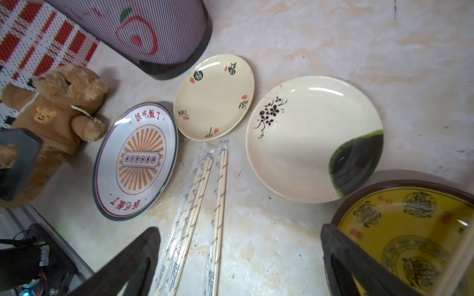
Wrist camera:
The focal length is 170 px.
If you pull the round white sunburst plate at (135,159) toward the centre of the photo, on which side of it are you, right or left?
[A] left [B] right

B

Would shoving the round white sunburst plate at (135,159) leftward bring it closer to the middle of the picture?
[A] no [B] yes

A

